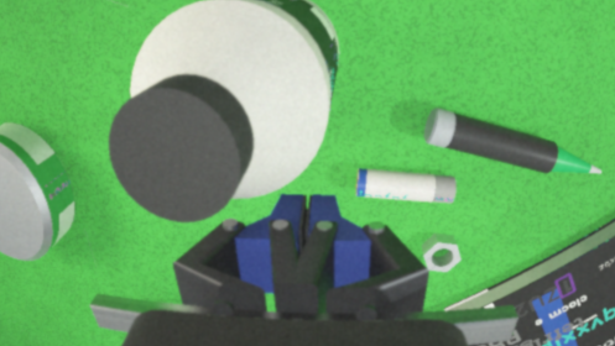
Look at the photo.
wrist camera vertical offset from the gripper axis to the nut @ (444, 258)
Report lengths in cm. down: 7 cm
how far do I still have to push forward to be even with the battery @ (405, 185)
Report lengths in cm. 6 cm
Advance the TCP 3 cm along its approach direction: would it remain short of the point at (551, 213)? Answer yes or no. yes
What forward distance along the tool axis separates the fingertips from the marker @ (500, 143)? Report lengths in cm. 5 cm
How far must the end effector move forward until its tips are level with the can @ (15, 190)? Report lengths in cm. 4 cm
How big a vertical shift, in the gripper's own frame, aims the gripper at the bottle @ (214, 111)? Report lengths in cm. up: 6 cm
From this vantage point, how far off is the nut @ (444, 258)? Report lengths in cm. 24 cm
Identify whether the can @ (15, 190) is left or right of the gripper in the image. left
